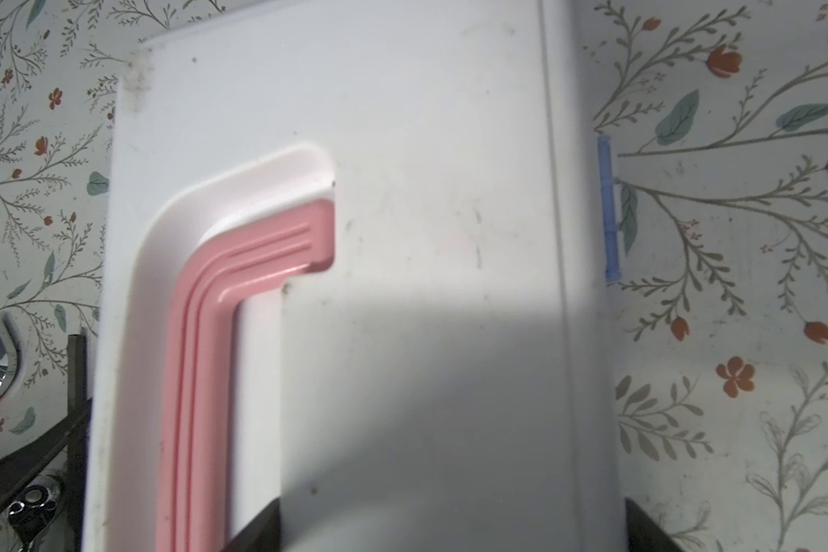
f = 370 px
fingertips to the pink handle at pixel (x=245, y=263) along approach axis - 3 centimetres
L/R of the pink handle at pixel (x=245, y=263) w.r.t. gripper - left
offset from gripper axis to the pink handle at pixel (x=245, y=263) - left: 5 centimetres; up: 6 centimetres
